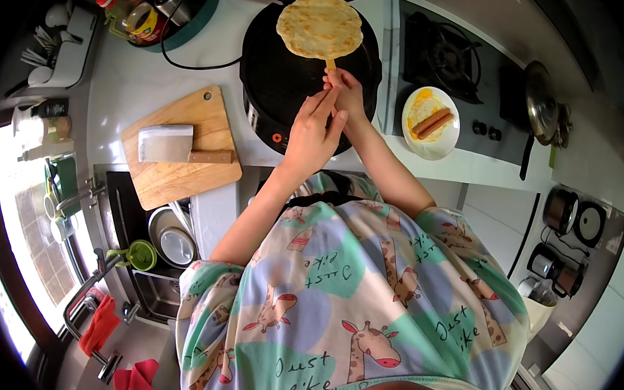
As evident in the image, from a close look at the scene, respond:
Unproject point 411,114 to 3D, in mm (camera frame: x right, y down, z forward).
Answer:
(266, -218, 528)

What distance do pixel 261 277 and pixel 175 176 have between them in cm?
43.4

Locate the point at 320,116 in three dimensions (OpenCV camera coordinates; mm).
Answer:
(12, -119, 324)

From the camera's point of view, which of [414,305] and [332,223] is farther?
[332,223]

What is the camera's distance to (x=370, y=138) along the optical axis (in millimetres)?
368

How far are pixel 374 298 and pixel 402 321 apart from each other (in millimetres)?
38

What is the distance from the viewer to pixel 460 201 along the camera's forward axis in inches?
62.77

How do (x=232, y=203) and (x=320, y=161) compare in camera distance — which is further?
(x=232, y=203)

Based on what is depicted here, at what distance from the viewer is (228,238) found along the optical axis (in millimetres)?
351

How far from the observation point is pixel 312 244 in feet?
0.87

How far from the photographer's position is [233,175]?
20.94 inches

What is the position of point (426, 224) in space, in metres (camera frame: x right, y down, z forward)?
(0.189, 0.050, 0.335)

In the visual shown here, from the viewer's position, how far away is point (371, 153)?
373 millimetres

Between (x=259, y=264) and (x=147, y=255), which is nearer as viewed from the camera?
(x=259, y=264)

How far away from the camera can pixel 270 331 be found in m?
0.18

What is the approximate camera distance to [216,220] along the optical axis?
582 millimetres

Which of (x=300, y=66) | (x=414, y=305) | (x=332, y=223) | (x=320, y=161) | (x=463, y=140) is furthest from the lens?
(x=463, y=140)

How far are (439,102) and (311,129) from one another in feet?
1.46

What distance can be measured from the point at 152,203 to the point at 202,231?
0.18m

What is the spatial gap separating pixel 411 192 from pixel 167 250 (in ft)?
2.68

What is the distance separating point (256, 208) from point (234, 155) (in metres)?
0.22

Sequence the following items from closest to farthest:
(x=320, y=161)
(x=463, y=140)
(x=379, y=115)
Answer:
(x=320, y=161) < (x=379, y=115) < (x=463, y=140)

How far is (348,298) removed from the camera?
19.8 centimetres
